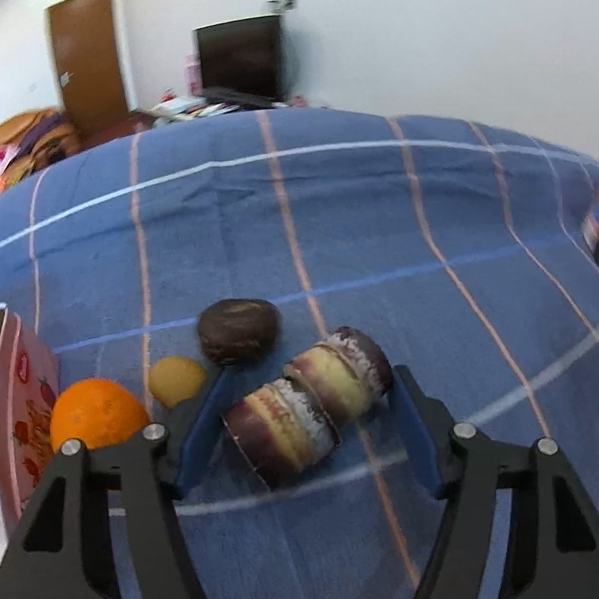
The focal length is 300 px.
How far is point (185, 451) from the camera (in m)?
0.07
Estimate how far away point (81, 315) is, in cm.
14.4
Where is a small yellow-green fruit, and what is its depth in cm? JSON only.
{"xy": [175, 379], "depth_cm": 10.5}
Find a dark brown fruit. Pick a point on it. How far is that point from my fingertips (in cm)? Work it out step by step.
Where the fingertips would meet: pixel (308, 373), depth ~ 13.1 cm
Dark brown fruit: pixel (236, 330), depth ~ 11.8 cm
Ahead = object depth - fingertip depth = 11.8 - 13.1 = -1.3 cm
Right of the fingertips ~ -2.8 cm
Down from the fingertips ~ -2.1 cm
Straight-line distance = sqrt(ahead**2 + right**2 + down**2) = sqrt((-1.3)**2 + (-2.8)**2 + (-2.1)**2) = 3.7 cm
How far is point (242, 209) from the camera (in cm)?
16.9
